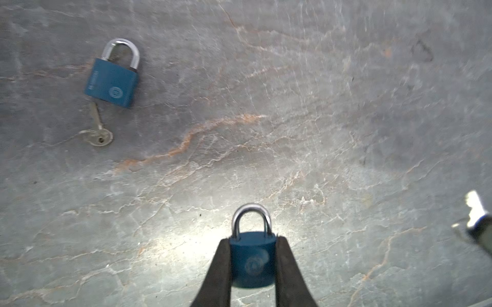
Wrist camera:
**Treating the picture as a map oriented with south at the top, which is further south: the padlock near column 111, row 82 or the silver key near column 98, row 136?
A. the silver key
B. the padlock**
B

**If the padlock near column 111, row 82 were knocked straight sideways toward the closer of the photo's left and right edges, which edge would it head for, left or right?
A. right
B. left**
B

